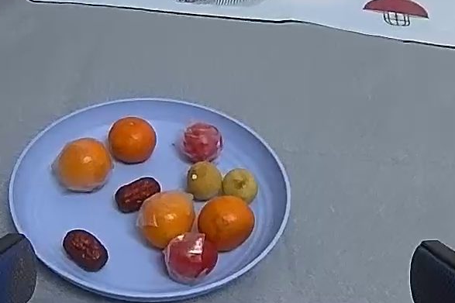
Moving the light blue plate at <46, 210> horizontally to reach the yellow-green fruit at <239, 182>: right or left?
Right
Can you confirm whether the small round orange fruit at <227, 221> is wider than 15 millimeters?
Yes
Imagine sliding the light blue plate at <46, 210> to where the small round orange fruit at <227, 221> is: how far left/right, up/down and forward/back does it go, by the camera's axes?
129 millimeters to the right / 0 millimeters down / 26 millimeters back
